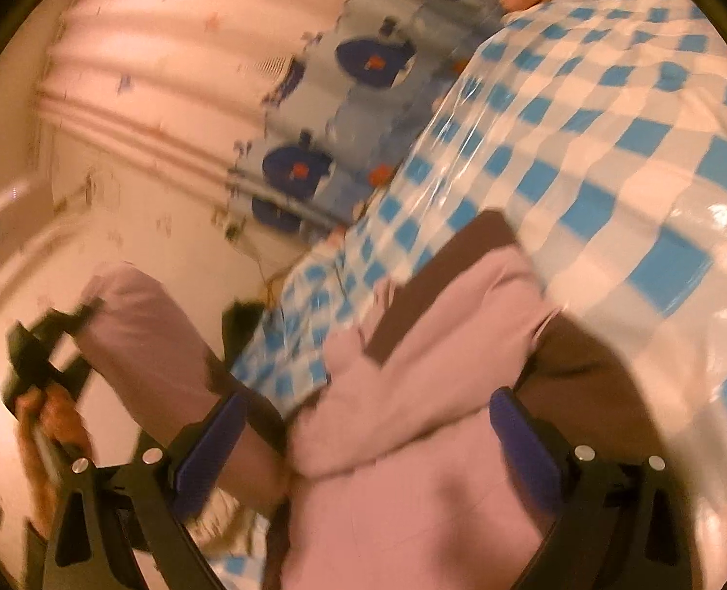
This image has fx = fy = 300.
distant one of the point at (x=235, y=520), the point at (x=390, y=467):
The point at (x=235, y=520).
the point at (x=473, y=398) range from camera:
8.2 inches.
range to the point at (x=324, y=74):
29.6 inches.
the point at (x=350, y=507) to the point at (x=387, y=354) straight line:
7.7 inches.
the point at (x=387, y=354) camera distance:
14.5 inches.
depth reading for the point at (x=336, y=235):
40.1 inches.
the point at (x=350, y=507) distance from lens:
10.9 inches.
